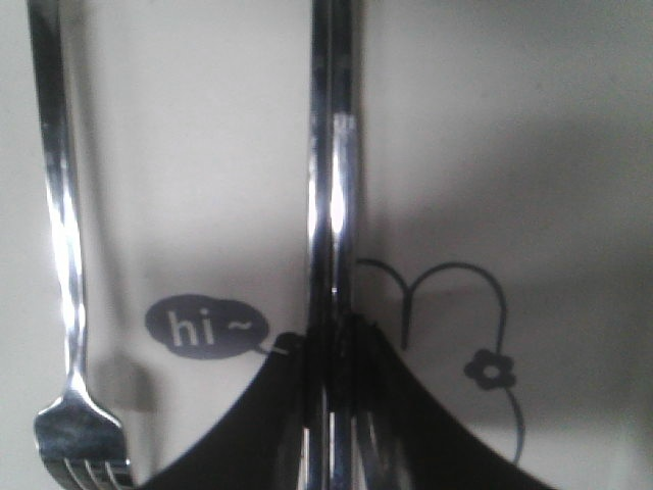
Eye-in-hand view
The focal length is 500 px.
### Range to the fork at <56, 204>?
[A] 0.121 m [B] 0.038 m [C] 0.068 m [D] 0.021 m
[A]

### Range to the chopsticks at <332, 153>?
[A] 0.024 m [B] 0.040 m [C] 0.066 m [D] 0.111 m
[D]

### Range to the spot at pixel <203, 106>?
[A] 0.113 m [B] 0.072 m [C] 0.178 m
[A]

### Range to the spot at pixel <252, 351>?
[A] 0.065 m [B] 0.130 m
[B]

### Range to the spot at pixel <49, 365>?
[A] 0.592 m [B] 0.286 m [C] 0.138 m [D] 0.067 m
[C]

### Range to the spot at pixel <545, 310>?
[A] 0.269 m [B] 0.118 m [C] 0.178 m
[B]

